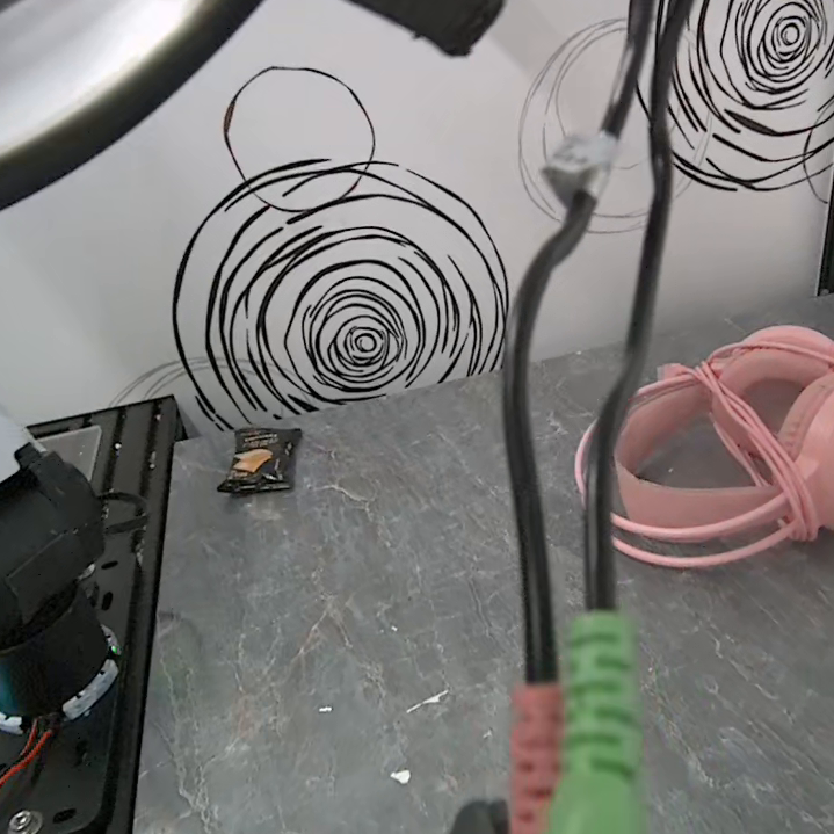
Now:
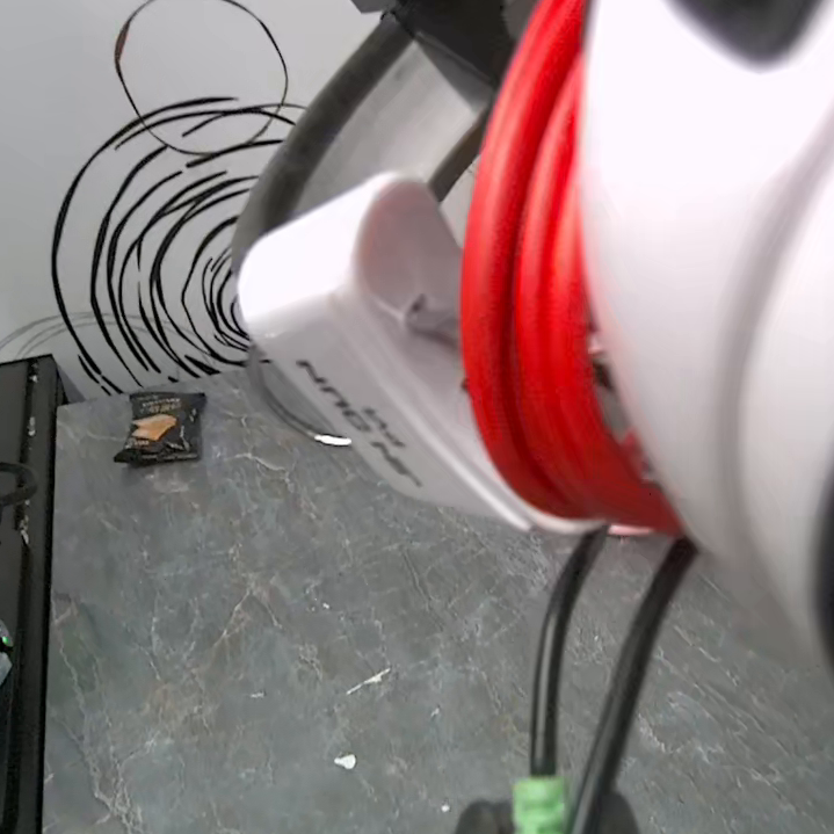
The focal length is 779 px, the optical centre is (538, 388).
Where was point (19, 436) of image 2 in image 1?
[141, 469]
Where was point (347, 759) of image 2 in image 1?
[402, 774]
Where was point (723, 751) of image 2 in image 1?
[773, 789]
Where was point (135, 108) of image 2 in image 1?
[241, 174]
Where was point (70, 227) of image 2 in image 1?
[187, 281]
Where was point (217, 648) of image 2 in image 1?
[294, 665]
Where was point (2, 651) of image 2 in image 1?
[111, 658]
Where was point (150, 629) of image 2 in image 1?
[237, 644]
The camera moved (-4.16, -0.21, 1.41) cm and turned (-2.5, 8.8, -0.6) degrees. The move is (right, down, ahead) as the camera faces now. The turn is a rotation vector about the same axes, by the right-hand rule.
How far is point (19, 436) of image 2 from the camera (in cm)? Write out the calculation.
In image 1: (141, 469)
Lens distortion: small
Corrected for the turn = (141, 469) rotated by (2.5, -8.8, 0.6) degrees = (-23, 436)
Parallax in x = -23 - 19 = -42 px
Pixels from centre = -23 - 538 = -561 px
Depth = (focal length × move right - pixels from centre × move ahead) / parallax = (779 × (-4.16) - (-561) × 1.41) / (-42) = (-3240.64 - (-791.01)) / (-42) = -2449.63 / (-42) = 58.3 cm
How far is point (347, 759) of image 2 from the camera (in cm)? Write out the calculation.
In image 1: (402, 774)
Lens distortion: small, but non-square pixels can throw off triangulation
Estimated depth ≈ 39.6 cm
